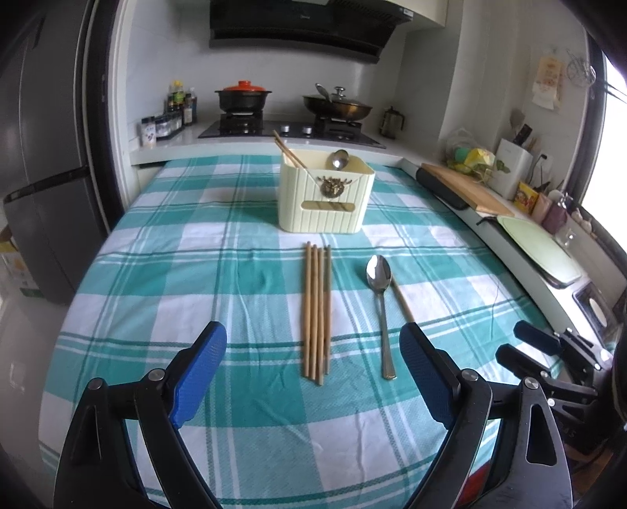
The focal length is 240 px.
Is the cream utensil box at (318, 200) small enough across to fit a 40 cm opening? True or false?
true
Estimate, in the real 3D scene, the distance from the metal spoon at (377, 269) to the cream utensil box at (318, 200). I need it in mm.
153 mm
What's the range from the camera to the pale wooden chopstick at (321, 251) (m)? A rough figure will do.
0.40 m
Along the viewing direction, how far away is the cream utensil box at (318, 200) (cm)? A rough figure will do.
41 cm
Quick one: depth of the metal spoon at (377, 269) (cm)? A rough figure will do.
37 cm
